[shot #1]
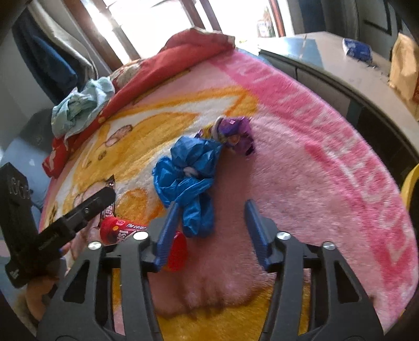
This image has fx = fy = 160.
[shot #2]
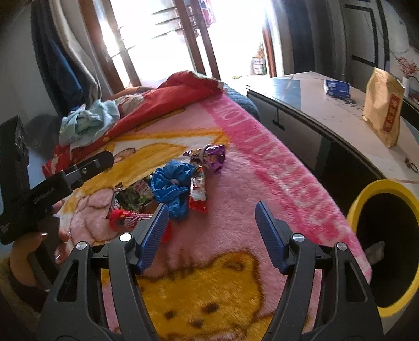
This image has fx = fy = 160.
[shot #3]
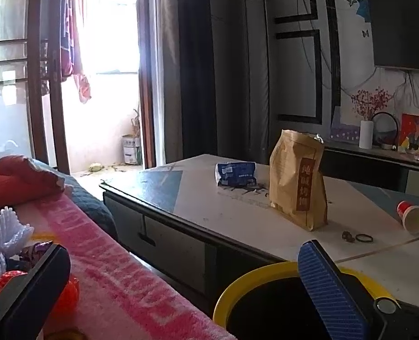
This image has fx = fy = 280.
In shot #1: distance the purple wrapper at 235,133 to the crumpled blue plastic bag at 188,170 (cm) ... 5.3
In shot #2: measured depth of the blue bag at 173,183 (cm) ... 22.3
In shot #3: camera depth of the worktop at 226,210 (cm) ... 87.5
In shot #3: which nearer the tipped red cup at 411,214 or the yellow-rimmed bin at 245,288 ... yellow-rimmed bin
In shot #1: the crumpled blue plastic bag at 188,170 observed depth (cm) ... 14.1
